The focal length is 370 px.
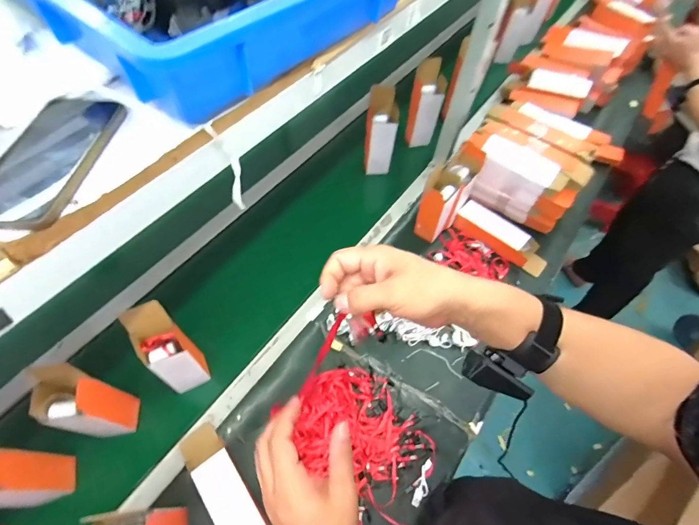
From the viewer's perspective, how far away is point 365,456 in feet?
2.227

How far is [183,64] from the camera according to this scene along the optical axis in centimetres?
29.1

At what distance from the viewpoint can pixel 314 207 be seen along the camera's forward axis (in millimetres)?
1256

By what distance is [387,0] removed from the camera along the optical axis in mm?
457

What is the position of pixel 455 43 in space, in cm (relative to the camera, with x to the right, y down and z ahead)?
(30.3, -62.4, 106.0)

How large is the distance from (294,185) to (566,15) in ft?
5.048

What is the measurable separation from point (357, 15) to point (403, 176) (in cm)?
78.7

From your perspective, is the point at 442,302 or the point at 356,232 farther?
the point at 356,232

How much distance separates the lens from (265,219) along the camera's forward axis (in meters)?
1.217

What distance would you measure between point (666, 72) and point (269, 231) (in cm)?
131.3

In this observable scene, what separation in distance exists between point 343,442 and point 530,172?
0.756m

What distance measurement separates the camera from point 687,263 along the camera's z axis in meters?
1.643

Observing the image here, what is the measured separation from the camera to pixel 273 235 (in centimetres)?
124.4

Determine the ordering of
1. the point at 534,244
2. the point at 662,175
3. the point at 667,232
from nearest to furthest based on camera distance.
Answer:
the point at 534,244
the point at 662,175
the point at 667,232

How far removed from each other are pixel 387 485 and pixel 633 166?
1.781 m

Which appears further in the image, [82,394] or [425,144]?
[425,144]

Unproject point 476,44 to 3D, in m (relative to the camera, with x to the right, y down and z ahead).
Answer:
(0.288, -0.493, 0.843)

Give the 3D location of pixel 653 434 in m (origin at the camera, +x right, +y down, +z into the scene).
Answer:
(0.266, 0.151, 0.325)

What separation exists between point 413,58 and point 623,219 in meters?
0.918

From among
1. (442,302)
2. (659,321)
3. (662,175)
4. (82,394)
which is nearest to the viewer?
(442,302)

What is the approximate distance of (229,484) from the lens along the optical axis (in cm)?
62.5

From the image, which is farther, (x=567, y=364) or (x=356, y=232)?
(x=356, y=232)

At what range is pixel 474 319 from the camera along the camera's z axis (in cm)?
34.1
